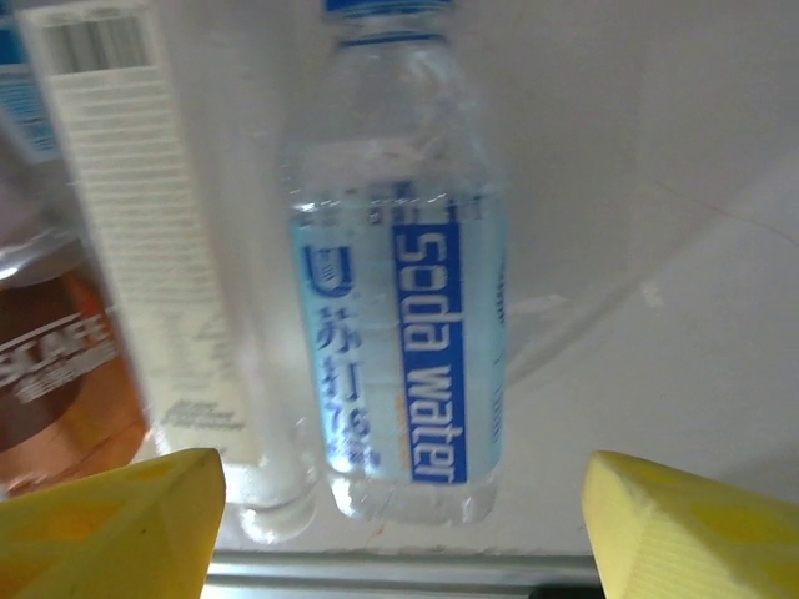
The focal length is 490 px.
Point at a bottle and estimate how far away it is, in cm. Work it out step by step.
Position in the image: (397, 227)
Endpoints: (297, 275), (505, 247)
Span in pixels = √((505 - 297)² + (275 - 247)²) = 210 px
True span ≈ 5.2 cm
Depth = focal length × true span / span in pixels = 490 × 5.2 / 210 = 12.1 cm
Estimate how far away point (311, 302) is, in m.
0.126
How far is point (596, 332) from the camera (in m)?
0.173
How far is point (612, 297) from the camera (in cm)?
16.7
